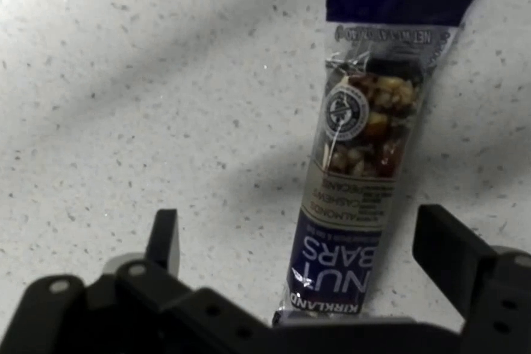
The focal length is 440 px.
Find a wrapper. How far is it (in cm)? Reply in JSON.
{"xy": [393, 19], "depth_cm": 14.7}
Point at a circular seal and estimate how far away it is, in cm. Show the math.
Pixel: (347, 108)
Endpoints: (346, 84), (346, 140)
Size in pixels = 140 - 84 = 56 px
Physical size ≈ 2.0 cm
Depth = focal length · physical size / size in pixels = 440 · 2.0 / 56 = 15.7 cm
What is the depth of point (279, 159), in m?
0.187
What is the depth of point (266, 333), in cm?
8.3
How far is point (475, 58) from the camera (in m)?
0.160
